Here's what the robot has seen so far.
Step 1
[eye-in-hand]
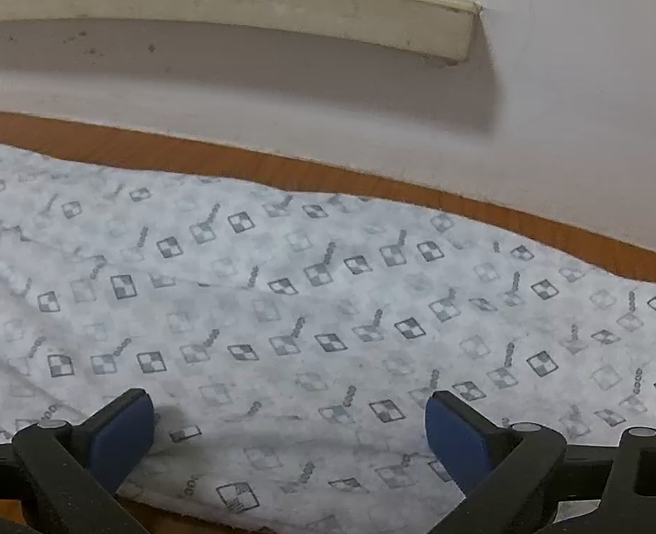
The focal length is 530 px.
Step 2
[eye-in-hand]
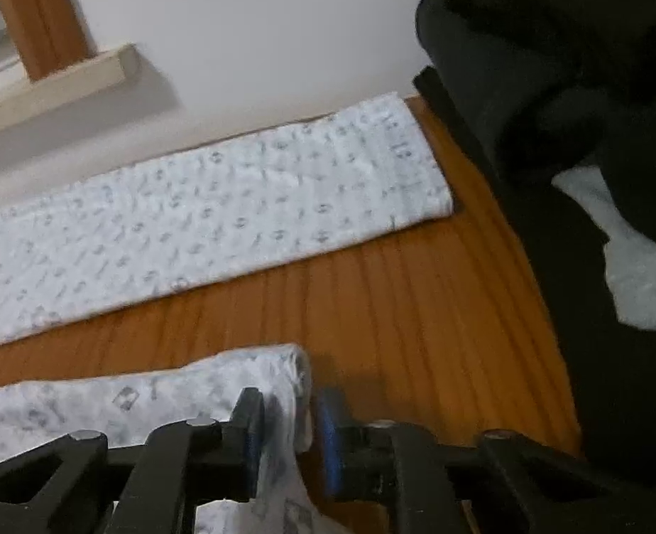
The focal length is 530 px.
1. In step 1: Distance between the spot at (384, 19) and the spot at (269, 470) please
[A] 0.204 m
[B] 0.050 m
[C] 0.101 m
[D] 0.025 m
A
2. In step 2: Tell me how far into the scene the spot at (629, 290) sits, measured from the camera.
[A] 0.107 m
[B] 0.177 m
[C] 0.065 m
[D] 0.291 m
B
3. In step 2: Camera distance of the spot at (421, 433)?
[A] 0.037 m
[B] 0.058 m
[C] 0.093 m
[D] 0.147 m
C
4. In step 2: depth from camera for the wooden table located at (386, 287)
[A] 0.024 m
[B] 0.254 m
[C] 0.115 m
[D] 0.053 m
B
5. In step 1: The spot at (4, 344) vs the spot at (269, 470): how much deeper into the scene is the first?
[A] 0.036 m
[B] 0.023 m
A
